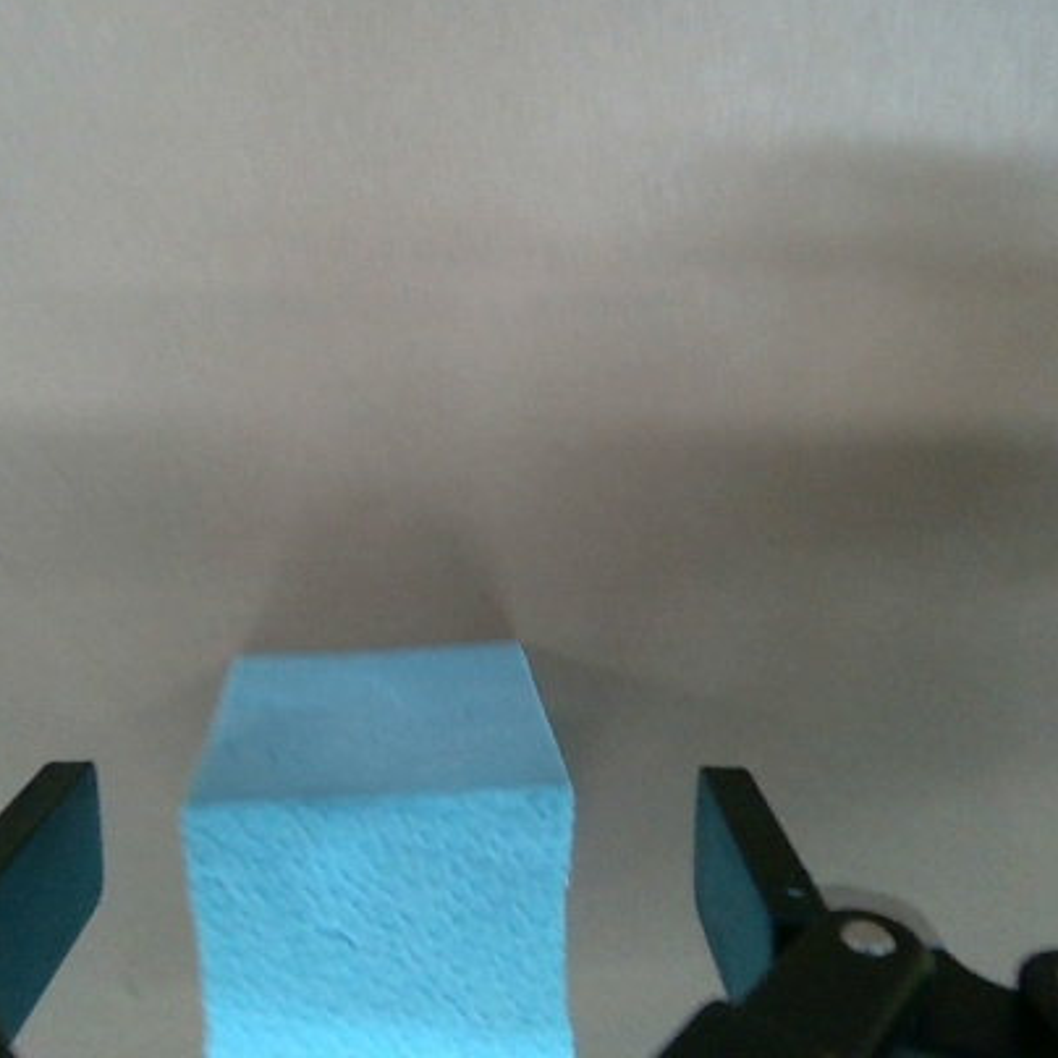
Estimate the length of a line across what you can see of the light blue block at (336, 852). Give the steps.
Actual size ≈ 5.6 cm
Opposite edges: (184, 854), (572, 850)
Size in the image = √((572 - 184)² + (854 - 850)²) = 388 px
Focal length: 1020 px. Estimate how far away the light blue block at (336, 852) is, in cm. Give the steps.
Distance from the camera = focal length × actual size / size in the image = 1020 × 5.6 / 388 = 14.7 cm
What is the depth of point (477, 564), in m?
0.207
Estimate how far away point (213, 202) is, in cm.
19.1
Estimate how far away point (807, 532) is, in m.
0.211
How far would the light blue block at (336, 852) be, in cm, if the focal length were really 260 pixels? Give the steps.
Distance from the camera = focal length × actual size / size in the image = 260 × 5.6 / 388 = 3.8 cm
